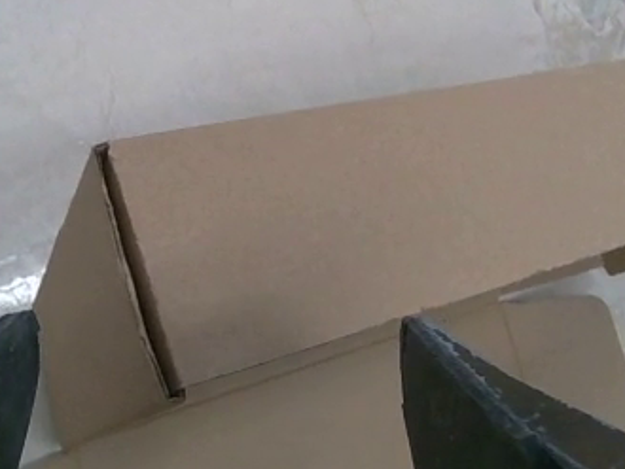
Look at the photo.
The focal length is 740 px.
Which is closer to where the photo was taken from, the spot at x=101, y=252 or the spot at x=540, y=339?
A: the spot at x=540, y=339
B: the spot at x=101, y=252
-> B
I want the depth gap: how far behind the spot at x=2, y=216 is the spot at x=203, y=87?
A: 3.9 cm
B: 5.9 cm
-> B
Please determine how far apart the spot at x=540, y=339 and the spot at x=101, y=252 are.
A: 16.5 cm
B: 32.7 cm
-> B
